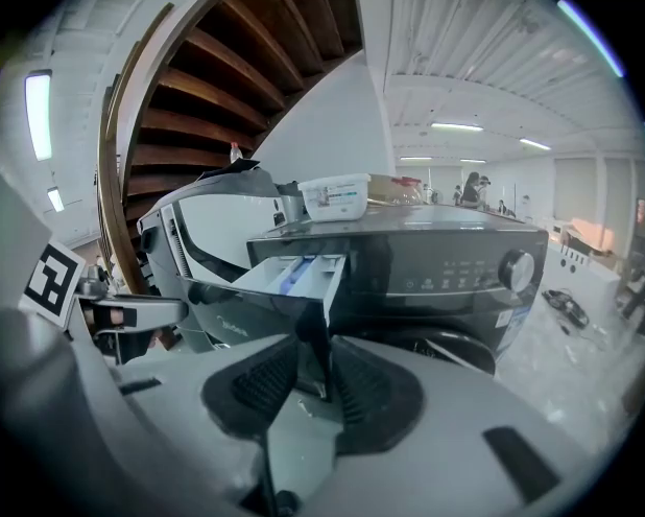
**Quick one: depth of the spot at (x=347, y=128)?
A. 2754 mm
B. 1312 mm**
B. 1312 mm

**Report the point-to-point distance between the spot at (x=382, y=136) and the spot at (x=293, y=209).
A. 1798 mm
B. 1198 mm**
B. 1198 mm

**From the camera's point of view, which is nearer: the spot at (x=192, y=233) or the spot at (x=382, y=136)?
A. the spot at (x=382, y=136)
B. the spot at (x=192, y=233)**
B. the spot at (x=192, y=233)

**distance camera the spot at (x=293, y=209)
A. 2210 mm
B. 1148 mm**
B. 1148 mm

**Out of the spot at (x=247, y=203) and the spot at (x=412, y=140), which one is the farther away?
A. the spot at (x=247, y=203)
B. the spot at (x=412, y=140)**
B. the spot at (x=412, y=140)

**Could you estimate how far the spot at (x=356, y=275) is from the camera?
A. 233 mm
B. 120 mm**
A. 233 mm

